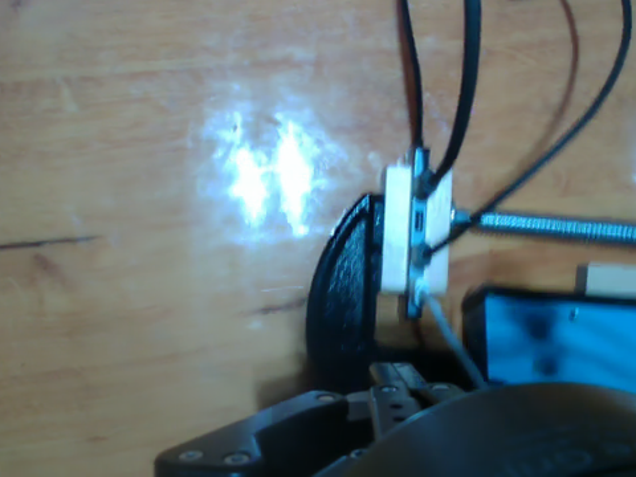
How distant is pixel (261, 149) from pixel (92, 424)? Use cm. 20.3 centimeters.
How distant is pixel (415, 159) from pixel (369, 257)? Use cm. 6.4 centimeters.
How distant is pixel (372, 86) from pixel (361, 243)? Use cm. 10.0 centimeters.
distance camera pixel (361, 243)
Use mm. 363 millimeters.
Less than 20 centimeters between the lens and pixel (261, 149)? No.
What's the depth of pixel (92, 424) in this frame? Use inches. 14.6 inches.
